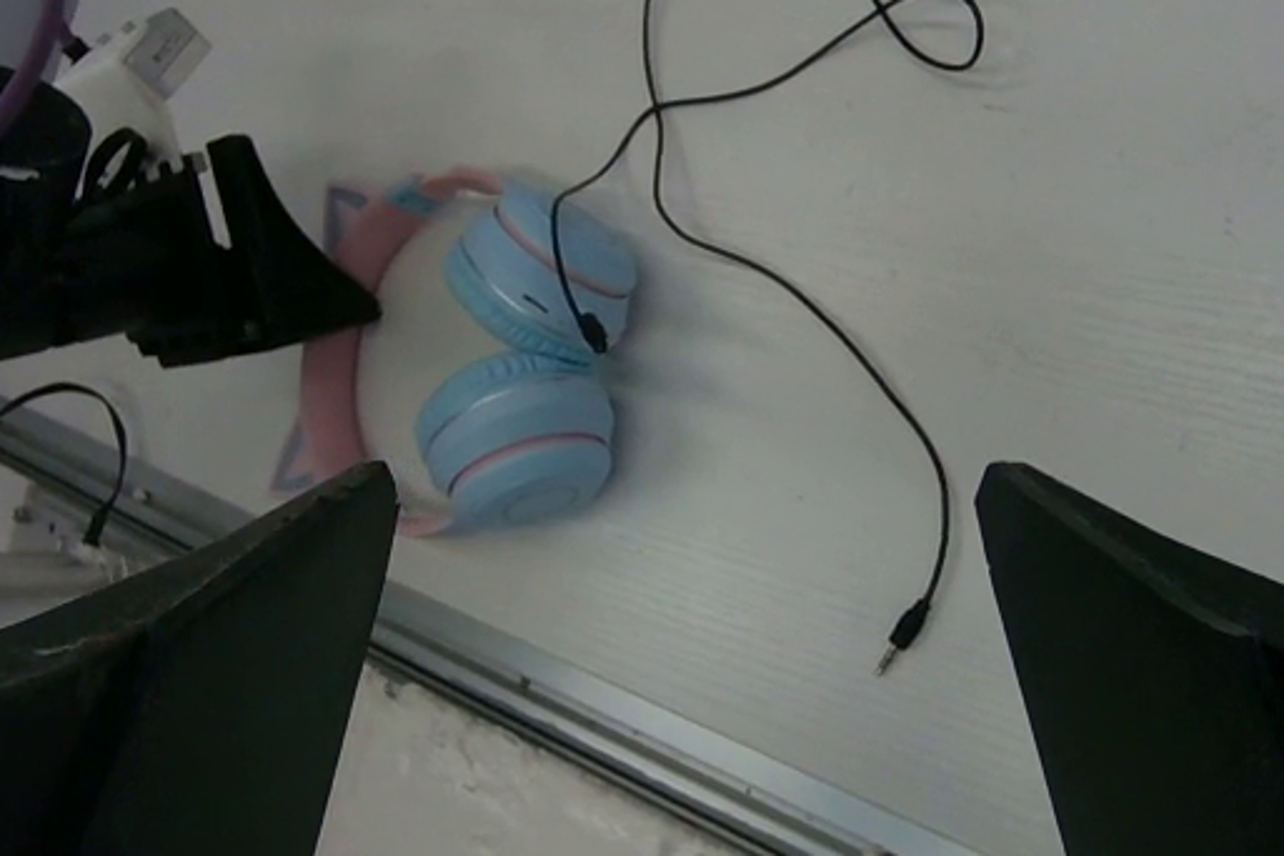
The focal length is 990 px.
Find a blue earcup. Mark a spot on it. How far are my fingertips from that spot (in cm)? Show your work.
Where the fingertips would meet: at (682, 477), depth ~ 14.9 cm
Blue earcup: at (514, 434), depth ~ 38.5 cm
Forward = object depth - fingertip depth = 38.5 - 14.9 = 23.6 cm
Right of the fingertips ~ -6.9 cm
Down from the fingertips ~ 2.0 cm
Straight-line distance = sqrt(forward**2 + right**2 + down**2) = sqrt(23.6**2 + (-6.9)**2 + 2.0**2) = 24.7 cm
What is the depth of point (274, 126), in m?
0.592
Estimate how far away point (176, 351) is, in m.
0.438
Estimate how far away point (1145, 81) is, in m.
0.361
